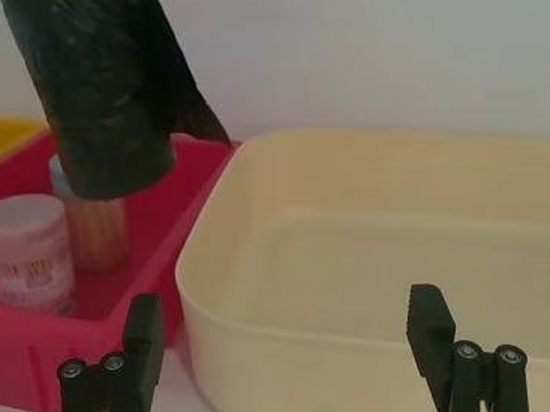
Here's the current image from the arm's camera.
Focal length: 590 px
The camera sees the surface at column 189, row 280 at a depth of 13in.
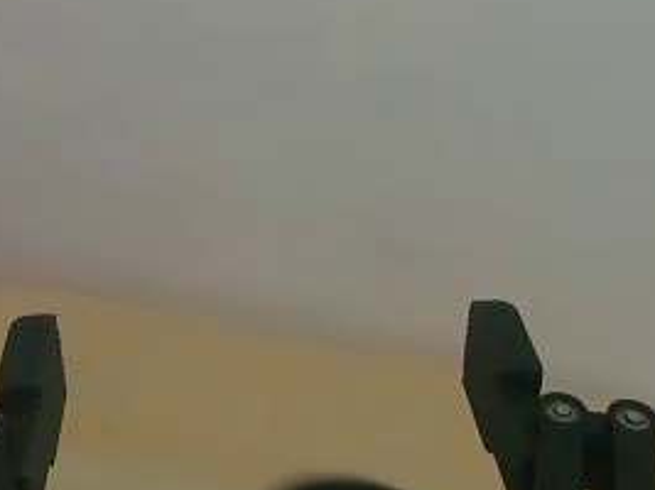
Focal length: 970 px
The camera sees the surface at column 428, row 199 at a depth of 16in.
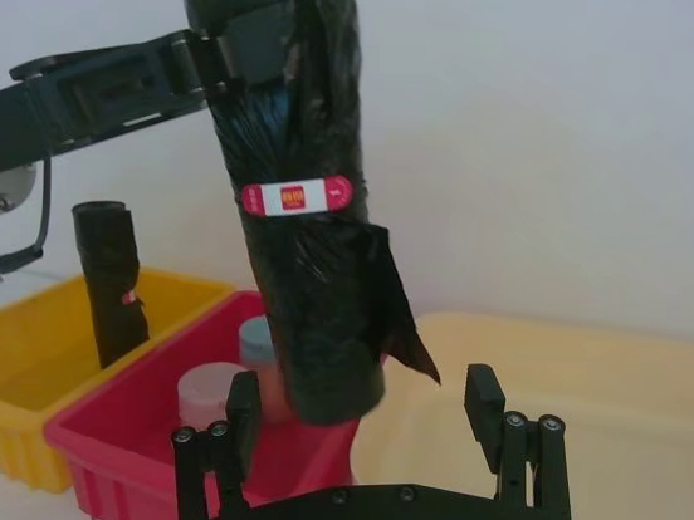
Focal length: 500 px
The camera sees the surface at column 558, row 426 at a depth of 6in.
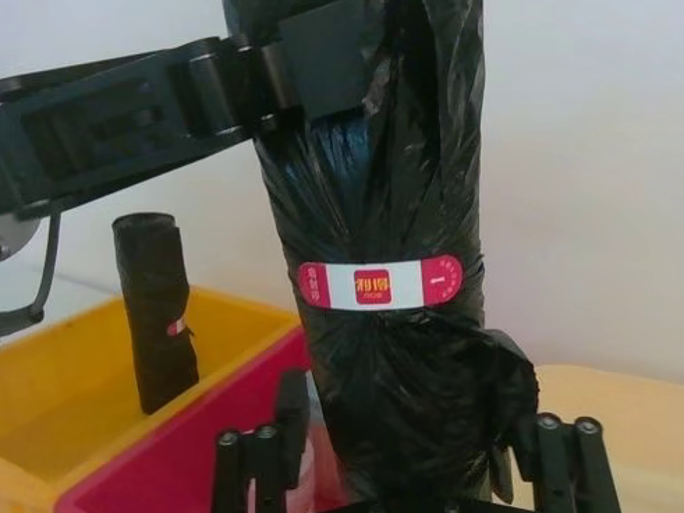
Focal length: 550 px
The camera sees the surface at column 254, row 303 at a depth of 20in.
